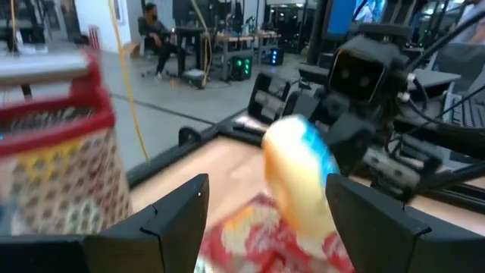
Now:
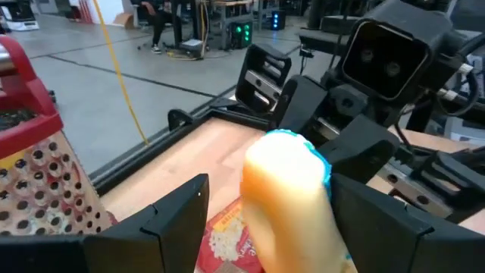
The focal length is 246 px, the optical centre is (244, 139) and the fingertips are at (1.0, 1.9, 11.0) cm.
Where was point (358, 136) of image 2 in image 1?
[344, 125]
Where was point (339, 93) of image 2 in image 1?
[328, 101]
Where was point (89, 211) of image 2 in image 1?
[114, 206]
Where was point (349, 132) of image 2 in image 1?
[338, 123]
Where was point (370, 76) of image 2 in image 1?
[349, 88]
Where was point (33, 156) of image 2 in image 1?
[84, 148]
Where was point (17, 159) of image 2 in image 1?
[72, 149]
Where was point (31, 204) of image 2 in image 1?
[71, 192]
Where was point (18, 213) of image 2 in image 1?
[60, 200]
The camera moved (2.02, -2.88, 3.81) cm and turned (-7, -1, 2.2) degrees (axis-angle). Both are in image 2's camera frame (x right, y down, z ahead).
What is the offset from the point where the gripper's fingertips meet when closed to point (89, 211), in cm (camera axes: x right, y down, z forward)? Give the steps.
In image 1: (114, 206)
Lens distortion: small
Corrected for the turn = (114, 206) rotated by (7, 1, -2.2) degrees = (125, 179)
Disparity in x = 125 - 89 = 36 px
Pixels from centre = 125 - 244 = -119 px
Depth = (focal length × move right - pixels from centre × move ahead) / disparity = (246 × 2.02 - (-119) × 3.81) / 36 = (496.92 - (-453.39)) / 36 = 950.31 / 36 = 26.4 cm
Right of the camera ≈ -16.8 cm
Down from the camera ≈ 7.9 cm
From the fingertips = (right, down, depth) - fingertips = (-16.8, 7.9, 26.4) - (1.0, 1.9, 11.0) = (-17.8, 6.0, 15.4) cm
Between the fingers? no
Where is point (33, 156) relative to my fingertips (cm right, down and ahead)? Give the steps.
In image 1: (84, 148)
Lens distortion: small
Corrected for the turn = (84, 148) rotated by (7, 1, -2.2) degrees = (90, 124)
Disparity in x = 90 - 33 = 57 px
Pixels from centre = 90 - 244 = -154 px
Depth = (focal length × move right - pixels from centre × move ahead) / disparity = (246 × 2.02 - (-154) × 3.81) / 57 = (496.92 - (-586.74)) / 57 = 1083.66 / 57 = 19.0 cm
Right of the camera ≈ -16.5 cm
Down from the camera ≈ 1.4 cm
From the fingertips = (right, down, depth) - fingertips = (-16.5, 1.4, 19.0) - (1.0, 1.9, 11.0) = (-17.5, -0.5, 8.0) cm
Between the fingers? no
